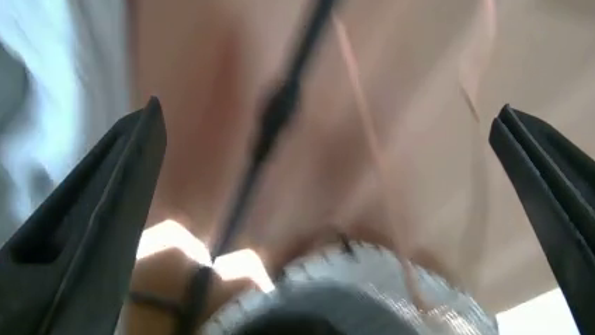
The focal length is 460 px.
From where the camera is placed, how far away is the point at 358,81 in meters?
0.622

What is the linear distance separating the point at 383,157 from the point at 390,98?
0.470 ft

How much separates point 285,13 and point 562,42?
0.338 m

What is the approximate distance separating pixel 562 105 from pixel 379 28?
0.286 metres

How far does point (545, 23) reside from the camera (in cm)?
51.3

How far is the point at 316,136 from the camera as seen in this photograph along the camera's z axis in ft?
2.404

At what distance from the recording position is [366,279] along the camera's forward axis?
2.800ft

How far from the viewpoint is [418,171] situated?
30.56 inches

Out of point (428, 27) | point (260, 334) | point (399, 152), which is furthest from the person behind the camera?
point (260, 334)

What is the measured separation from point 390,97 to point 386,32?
0.371ft

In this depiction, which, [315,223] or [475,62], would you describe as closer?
[475,62]

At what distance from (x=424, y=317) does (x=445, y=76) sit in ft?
1.645

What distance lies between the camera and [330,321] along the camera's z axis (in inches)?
39.09

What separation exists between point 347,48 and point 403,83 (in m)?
0.094

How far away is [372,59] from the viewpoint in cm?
58.8

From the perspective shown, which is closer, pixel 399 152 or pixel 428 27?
pixel 428 27

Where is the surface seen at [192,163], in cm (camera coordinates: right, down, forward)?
(-20.5, -0.8, 89.3)

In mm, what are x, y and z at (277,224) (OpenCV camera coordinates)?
(-44, 124, 992)

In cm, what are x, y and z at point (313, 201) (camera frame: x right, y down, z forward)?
(3.2, 6.6, 89.4)

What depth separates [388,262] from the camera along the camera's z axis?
787mm

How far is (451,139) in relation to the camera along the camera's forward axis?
2.268ft

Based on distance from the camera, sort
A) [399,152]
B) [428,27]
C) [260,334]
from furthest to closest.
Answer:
[260,334] → [399,152] → [428,27]

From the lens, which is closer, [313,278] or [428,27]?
[428,27]
